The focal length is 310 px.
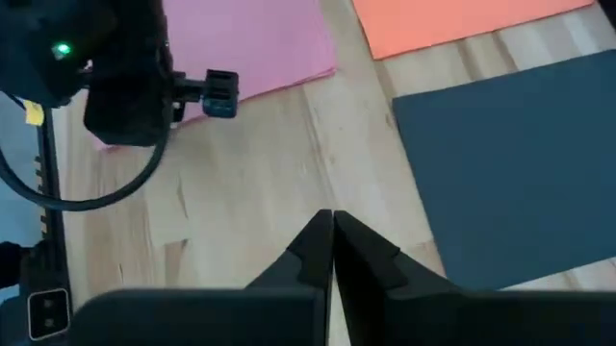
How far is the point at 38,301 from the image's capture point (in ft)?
0.977

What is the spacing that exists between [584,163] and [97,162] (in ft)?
1.881

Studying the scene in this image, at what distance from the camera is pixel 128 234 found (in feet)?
1.150

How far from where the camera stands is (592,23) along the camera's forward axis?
40.4 cm

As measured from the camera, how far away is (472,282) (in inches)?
13.17

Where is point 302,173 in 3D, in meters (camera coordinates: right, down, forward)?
(-0.005, -0.001, 0.364)

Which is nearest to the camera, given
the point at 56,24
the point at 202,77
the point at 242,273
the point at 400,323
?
the point at 400,323

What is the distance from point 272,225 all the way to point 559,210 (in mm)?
324

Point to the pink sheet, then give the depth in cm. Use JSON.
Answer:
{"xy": [249, 48], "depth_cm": 39.9}

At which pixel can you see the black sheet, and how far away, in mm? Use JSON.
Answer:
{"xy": [521, 173], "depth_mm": 361}

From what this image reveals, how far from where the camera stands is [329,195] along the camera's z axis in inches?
14.10

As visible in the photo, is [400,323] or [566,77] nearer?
[400,323]

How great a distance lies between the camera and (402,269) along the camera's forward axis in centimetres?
6.6

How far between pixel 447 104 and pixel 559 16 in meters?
0.202

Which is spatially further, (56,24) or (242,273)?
(242,273)

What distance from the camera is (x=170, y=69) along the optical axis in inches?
11.09

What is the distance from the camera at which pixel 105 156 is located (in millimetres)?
371

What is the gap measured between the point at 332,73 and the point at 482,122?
19.1 cm

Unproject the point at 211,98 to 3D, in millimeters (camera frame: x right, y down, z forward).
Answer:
(-91, -72, 299)
